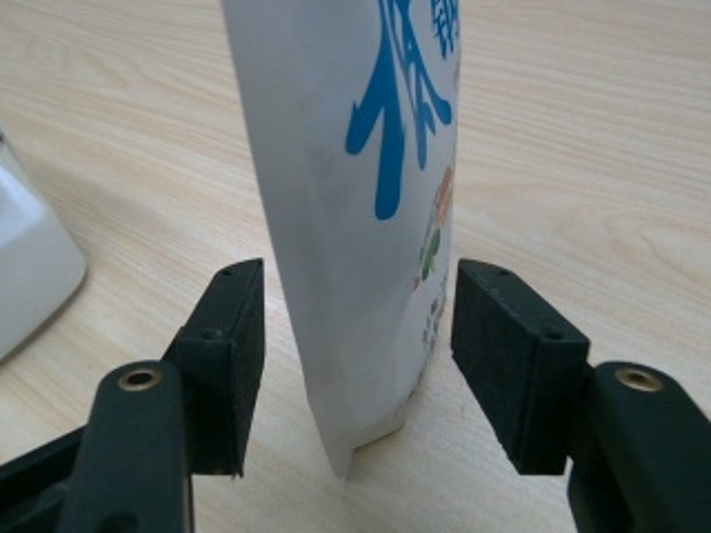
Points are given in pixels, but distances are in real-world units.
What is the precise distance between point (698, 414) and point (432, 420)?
97 mm

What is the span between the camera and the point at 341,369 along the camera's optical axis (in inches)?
3.75

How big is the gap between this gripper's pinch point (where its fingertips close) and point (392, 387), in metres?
0.03

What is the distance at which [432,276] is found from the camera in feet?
0.45

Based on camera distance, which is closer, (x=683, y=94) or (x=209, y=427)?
(x=209, y=427)

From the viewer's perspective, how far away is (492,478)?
0.14m

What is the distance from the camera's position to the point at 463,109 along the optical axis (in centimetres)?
26.1

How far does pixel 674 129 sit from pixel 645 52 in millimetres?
77

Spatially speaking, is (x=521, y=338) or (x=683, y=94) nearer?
(x=521, y=338)

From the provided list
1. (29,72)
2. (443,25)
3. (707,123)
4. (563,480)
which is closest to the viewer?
(443,25)

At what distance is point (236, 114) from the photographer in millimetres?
264

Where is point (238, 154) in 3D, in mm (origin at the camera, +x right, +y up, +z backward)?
(-60, 57, -242)

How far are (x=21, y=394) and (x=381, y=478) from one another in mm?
126

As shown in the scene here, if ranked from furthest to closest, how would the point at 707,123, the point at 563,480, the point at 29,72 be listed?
the point at 29,72
the point at 707,123
the point at 563,480

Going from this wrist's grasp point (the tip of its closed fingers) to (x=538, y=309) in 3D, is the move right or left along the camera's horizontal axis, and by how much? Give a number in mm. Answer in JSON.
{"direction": "right", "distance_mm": 30}

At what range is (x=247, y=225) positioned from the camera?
209 mm

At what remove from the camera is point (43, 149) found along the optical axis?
0.818ft

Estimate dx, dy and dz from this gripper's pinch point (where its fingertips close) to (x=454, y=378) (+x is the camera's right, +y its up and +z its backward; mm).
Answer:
(32, -31, -50)

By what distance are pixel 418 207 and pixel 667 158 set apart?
0.651 ft

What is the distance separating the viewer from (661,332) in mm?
173

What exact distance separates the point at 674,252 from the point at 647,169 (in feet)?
0.16

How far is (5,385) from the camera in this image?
16.1cm

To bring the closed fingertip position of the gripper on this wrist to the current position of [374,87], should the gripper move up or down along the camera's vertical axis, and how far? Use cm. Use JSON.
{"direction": "up", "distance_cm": 2.9}

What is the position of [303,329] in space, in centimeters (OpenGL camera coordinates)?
(-0.9, -1.0, -7.8)

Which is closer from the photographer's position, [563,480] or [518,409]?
[518,409]

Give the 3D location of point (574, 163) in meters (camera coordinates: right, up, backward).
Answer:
(0.101, 0.048, -0.232)

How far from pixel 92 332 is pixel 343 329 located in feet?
0.43
